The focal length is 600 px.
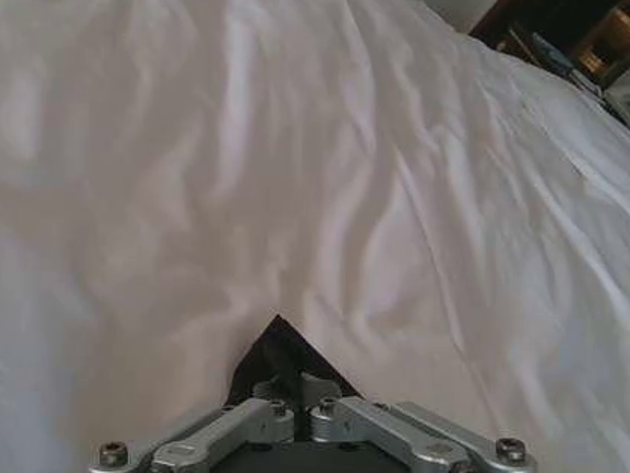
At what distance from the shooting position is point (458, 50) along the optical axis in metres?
1.391

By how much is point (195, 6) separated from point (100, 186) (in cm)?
34.5

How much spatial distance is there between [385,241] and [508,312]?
0.504ft

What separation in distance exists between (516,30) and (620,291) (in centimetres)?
182.9

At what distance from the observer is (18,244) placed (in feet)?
0.903

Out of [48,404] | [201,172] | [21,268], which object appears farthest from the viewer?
[201,172]

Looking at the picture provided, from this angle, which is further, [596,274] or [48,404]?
[596,274]

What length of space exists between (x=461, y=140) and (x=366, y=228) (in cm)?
37.2

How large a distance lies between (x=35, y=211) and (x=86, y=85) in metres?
0.141

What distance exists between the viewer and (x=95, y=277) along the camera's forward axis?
31.1 cm

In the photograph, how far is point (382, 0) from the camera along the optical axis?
1.186 m

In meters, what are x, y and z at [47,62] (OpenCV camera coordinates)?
(-0.179, -0.117, 0.385)

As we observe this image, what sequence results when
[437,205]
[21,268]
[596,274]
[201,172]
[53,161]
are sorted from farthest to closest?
[596,274] → [437,205] → [201,172] → [53,161] → [21,268]

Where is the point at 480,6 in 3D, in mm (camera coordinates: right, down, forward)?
(937, -1317, 3533)

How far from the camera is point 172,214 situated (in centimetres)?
39.2

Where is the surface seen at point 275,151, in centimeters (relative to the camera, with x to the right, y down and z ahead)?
(-3.6, -7.5, 52.8)

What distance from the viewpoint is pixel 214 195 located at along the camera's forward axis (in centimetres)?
43.7

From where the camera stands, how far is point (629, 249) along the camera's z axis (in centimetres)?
96.6

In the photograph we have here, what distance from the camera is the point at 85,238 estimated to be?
322 millimetres

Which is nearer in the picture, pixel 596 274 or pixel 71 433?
pixel 71 433

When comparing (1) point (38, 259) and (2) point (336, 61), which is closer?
(1) point (38, 259)

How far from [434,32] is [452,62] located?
0.456 feet

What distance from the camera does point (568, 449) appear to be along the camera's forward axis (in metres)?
0.501
